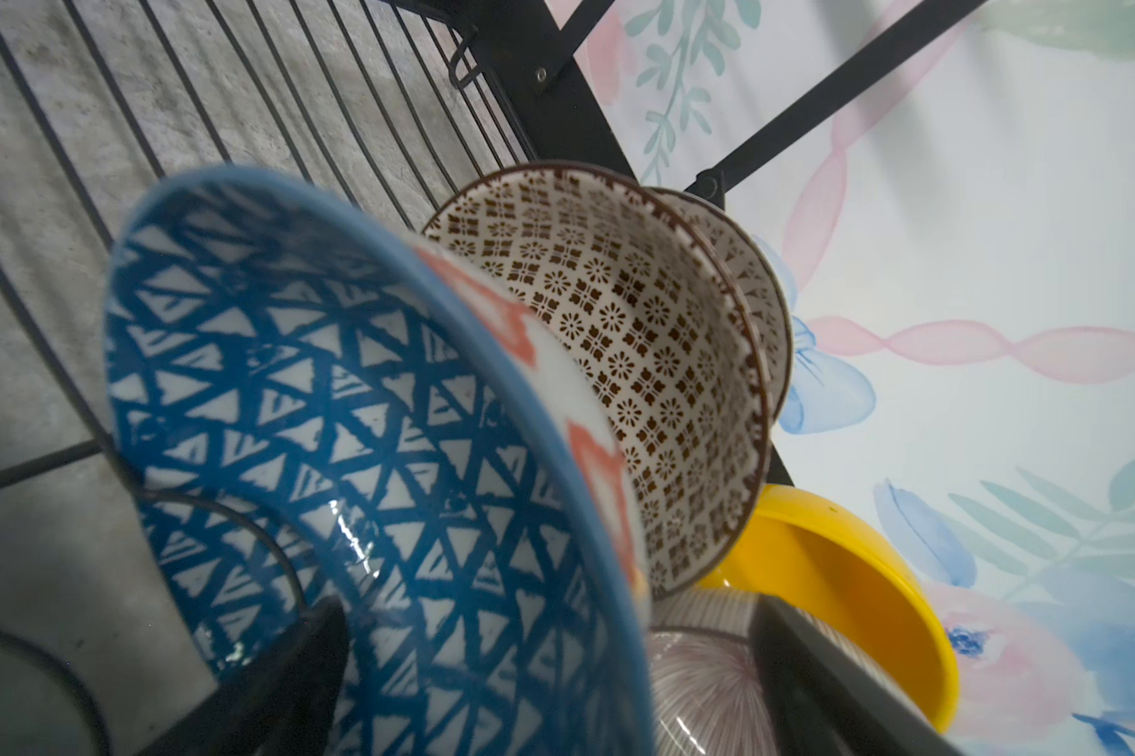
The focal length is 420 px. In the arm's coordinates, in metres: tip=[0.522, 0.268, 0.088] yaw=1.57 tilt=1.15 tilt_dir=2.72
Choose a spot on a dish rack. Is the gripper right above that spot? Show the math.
Dish rack: pixel (387, 98)
Going straight down, the gripper lands at: (401, 626)
Gap right in the image ≈ -0.050 m
Gap up in the image ≈ 0.214 m
Image right, in the arm's axes = (cos(yaw), sin(yaw)) = (cos(1.57), sin(1.57)) = (0.001, 1.000)
Image up, in the arm's axes = (-sin(yaw), cos(yaw)) = (-1.000, 0.001)
Move = gap right * image right + gap up * image up = -0.050 * (0.001, 1.000) + 0.214 * (-1.000, 0.001) = (-0.214, -0.050) m
Target = tip + move = (0.522, 0.268) + (-0.214, -0.050) = (0.308, 0.218) m
Length of the move = sqrt((-0.214)^2 + (-0.050)^2) = 0.220 m
Lined up (within 0.02 m)? 0.220 >= 0.02, so no
